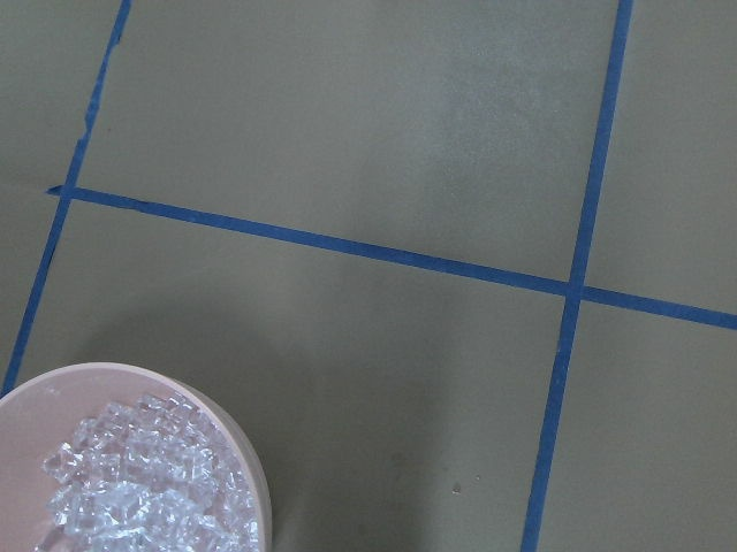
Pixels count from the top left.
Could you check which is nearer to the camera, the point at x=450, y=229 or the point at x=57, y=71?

the point at x=450, y=229

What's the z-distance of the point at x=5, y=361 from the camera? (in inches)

around 16.5 inches

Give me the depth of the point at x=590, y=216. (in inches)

around 15.1 inches

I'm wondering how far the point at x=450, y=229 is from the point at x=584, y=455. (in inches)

around 7.1 inches

